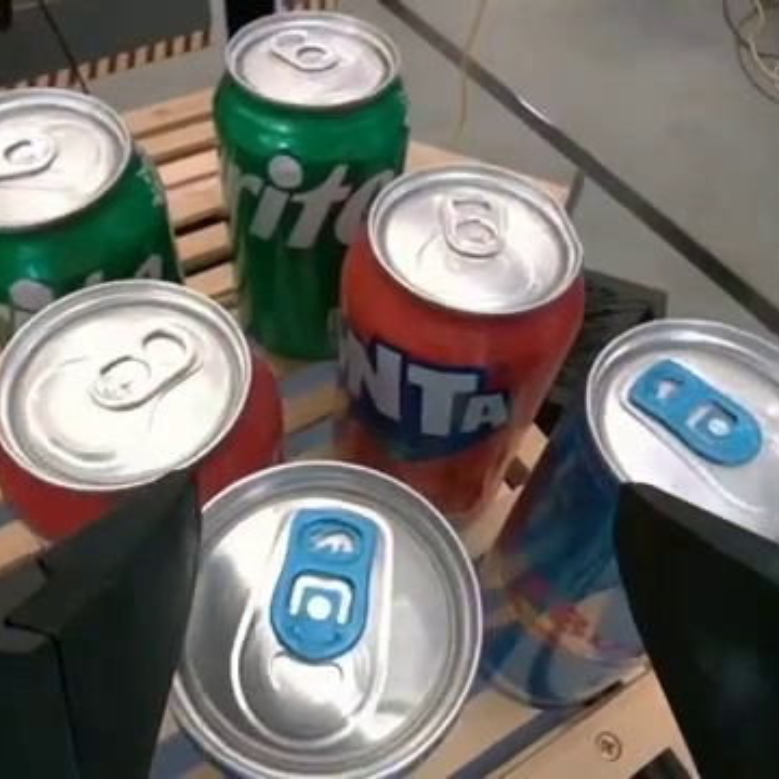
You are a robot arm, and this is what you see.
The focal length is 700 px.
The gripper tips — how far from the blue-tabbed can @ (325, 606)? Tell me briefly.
From the end effector fingertips to the blue-tabbed can @ (325, 606) it is 2.1 cm.
